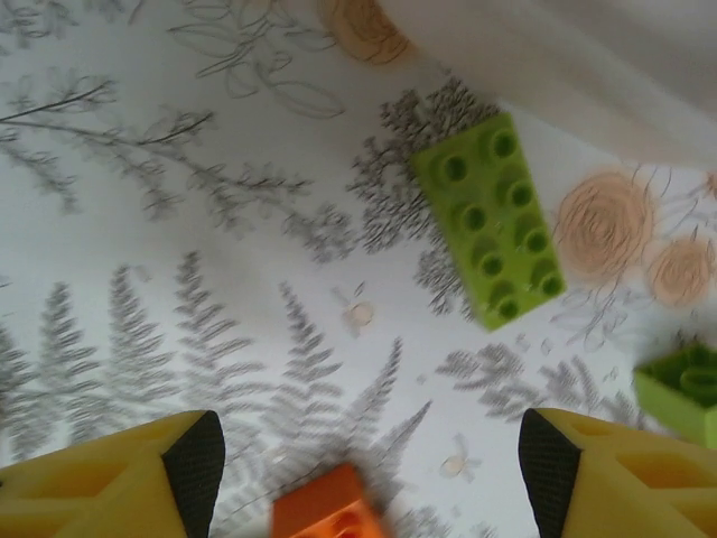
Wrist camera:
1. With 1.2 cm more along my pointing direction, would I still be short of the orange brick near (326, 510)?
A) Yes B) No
A)
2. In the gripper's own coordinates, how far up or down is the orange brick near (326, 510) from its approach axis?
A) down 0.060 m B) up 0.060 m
A)
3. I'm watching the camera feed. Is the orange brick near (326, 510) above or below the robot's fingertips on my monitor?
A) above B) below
B)
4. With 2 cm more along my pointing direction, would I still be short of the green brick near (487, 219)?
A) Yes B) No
A)
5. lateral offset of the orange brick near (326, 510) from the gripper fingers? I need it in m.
left 0.014 m
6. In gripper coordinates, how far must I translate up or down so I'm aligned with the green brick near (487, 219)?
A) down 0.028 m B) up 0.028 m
B)
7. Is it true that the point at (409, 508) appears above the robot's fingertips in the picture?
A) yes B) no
B)
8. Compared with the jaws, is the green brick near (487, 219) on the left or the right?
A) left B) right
B)
